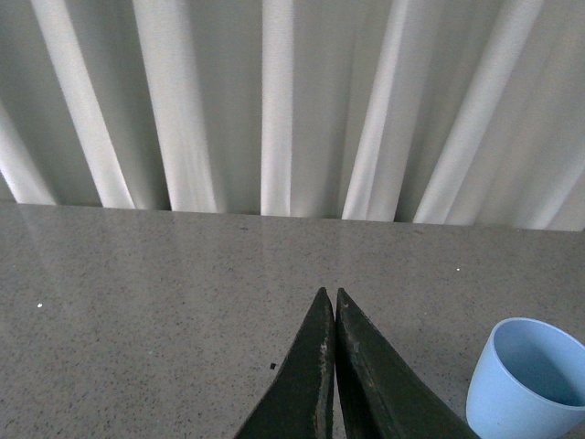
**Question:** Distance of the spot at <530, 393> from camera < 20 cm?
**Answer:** no

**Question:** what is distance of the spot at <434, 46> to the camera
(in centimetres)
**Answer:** about 45.7 cm

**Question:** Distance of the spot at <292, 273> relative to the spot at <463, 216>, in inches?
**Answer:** about 12.3 in

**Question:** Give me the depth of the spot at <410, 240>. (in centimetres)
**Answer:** about 56.5 cm

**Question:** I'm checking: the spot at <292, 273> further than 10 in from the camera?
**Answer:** yes

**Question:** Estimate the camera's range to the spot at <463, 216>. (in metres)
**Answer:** about 0.602 m

